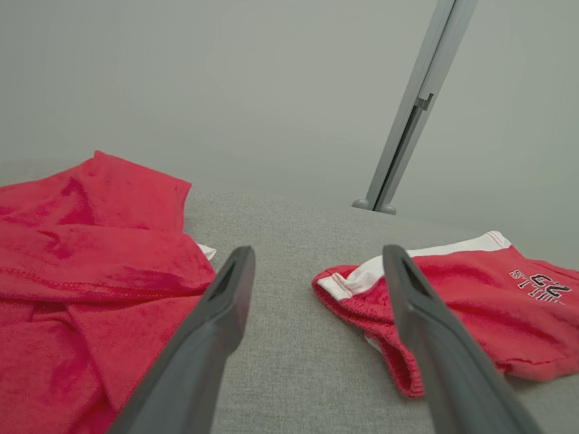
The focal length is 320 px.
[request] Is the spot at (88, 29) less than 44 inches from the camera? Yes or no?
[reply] yes
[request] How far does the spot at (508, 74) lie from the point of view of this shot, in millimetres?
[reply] Relative to the camera, the spot at (508, 74) sits at a depth of 611 millimetres.
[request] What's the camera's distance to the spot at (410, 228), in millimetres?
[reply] The estimated depth of the spot at (410, 228) from the camera is 403 millimetres.
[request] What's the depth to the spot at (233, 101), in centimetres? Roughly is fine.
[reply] The depth of the spot at (233, 101) is 66 centimetres.
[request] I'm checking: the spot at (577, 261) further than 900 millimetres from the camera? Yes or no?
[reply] no
